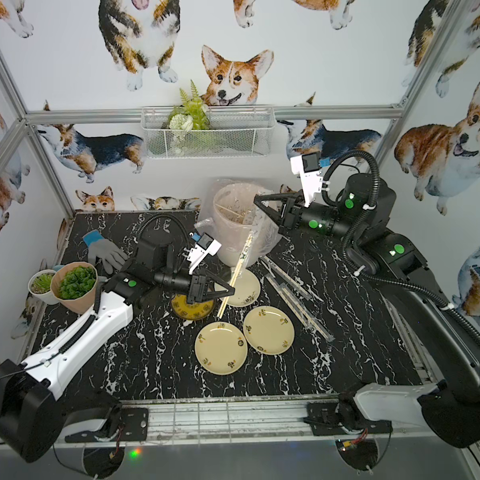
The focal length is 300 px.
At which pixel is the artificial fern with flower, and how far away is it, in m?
(190, 126), 0.831 m
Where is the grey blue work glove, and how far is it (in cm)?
(97, 247), 113.7 cm
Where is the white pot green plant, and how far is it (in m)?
(39, 282), 0.895 m
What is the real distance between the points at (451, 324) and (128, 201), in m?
1.10
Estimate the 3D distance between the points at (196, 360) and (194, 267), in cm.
36.1
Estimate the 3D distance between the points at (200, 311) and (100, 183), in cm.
63.7
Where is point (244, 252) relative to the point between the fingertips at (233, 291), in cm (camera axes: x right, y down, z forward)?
2.3, -8.6, -0.9
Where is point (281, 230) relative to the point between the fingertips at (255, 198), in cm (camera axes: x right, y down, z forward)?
3.6, 6.6, -5.7
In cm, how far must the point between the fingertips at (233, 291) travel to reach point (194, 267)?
10.4
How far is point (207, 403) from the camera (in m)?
0.80
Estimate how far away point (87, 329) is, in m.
0.48
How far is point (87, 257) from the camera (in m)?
1.08
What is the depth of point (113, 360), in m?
0.86
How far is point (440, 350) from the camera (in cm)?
42.5
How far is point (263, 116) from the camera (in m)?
0.94
